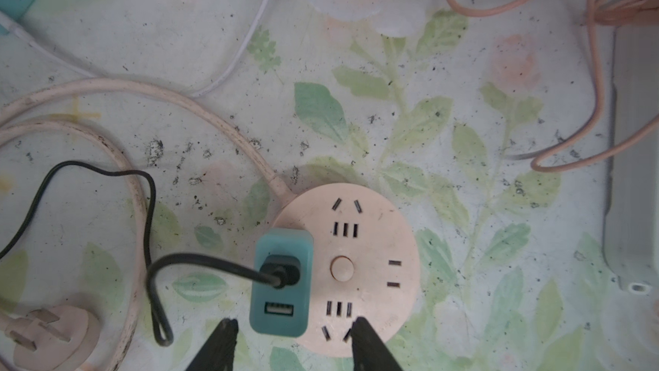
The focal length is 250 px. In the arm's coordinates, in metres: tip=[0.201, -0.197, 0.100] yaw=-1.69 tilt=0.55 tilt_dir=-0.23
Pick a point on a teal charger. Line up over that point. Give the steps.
Teal charger: at (280, 325)
Going straight down, the gripper lands at: (290, 321)
Offset right in the image ≈ -0.005 m
Offset up in the image ≈ -0.002 m
Image right, in the arm's axes = (cos(yaw), sin(yaw)) = (cos(-1.69), sin(-1.69)) = (-0.119, -0.993)
Image up, in the arm's axes = (-sin(yaw), cos(yaw)) = (0.993, -0.119)
Move = offset right × image right + offset up × image up = -0.005 × (-0.119, -0.993) + (-0.002) × (0.993, -0.119) = (-0.001, 0.005) m
New position = tip + move = (0.201, -0.197) + (-0.001, 0.005) = (0.200, -0.192) m
Length of the move = √((-0.001)² + 0.005²) = 0.005 m
Lined up before moving (within 0.02 m)? 0.005 < 0.02, so yes
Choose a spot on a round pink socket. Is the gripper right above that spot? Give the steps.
Round pink socket: at (368, 270)
Going straight down, the gripper lands at: (290, 321)
Offset right in the image ≈ 0.050 m
Offset up in the image ≈ 0.010 m
Image right, in the arm's axes = (cos(yaw), sin(yaw)) = (cos(-1.69), sin(-1.69)) = (-0.119, -0.993)
Image up, in the arm's axes = (-sin(yaw), cos(yaw)) = (0.993, -0.119)
Move = offset right × image right + offset up × image up = 0.050 × (-0.119, -0.993) + 0.010 × (0.993, -0.119) = (0.004, -0.051) m
New position = tip + move = (0.201, -0.197) + (0.004, -0.051) = (0.205, -0.248) m
Length of the move = √(0.004² + (-0.051)²) = 0.051 m
Lined up (within 0.02 m)? 0.051 ≥ 0.02, so no
